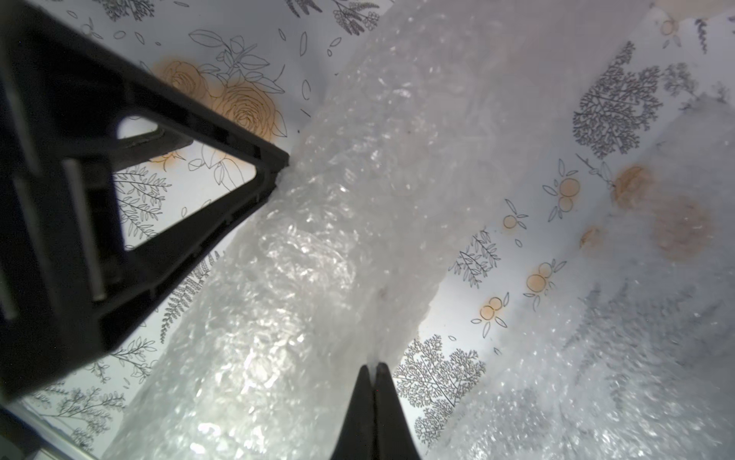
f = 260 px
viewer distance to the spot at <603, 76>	159 millimeters
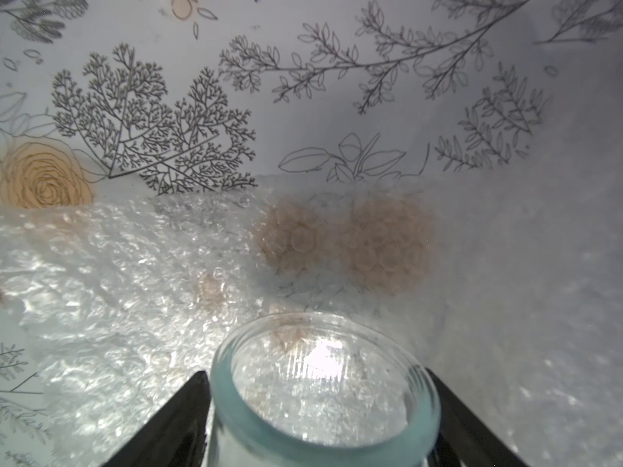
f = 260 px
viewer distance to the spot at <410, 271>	112 millimeters
